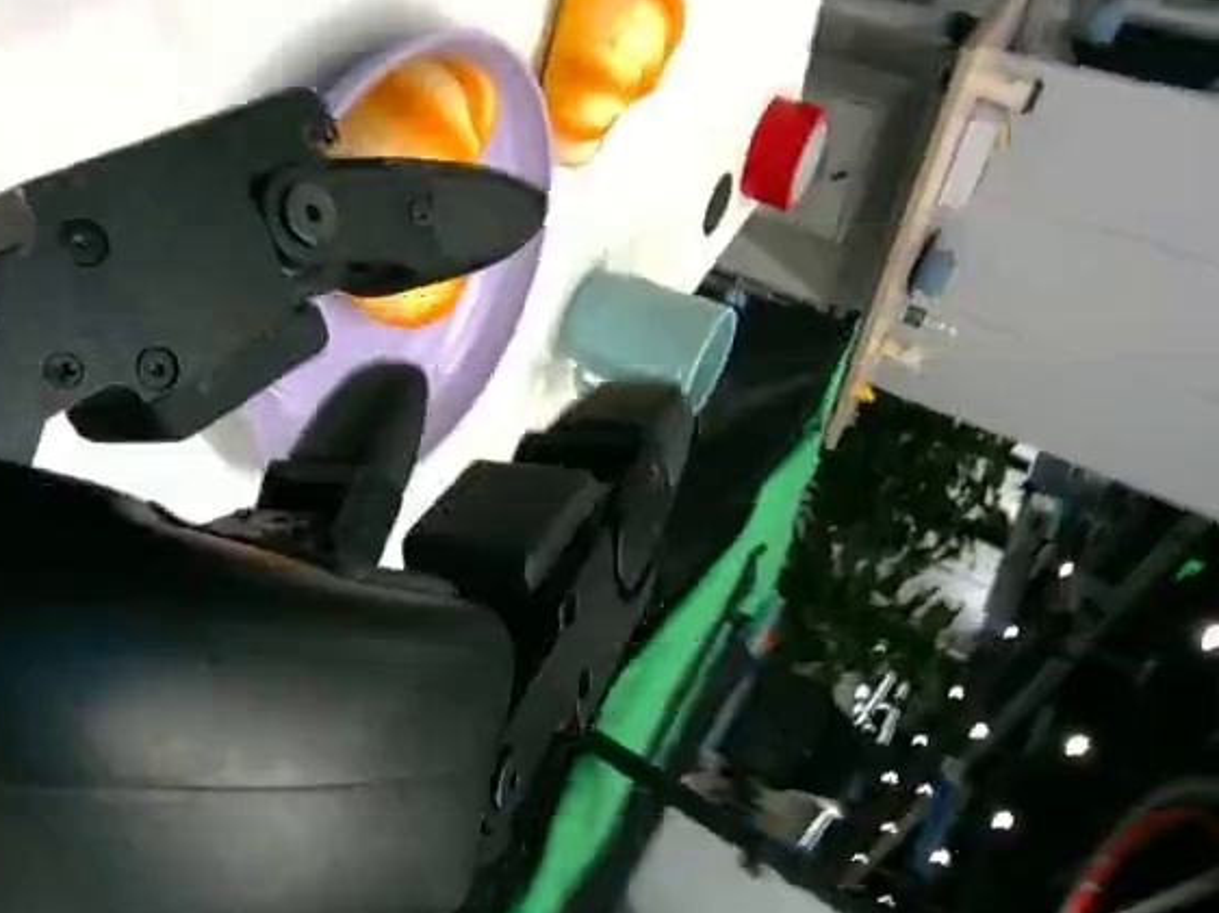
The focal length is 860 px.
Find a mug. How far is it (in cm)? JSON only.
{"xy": [645, 337], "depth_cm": 54.1}
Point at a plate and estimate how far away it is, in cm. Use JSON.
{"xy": [493, 293], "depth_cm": 42.9}
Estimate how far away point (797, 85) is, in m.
0.832
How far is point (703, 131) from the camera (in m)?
0.651
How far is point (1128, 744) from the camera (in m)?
4.857
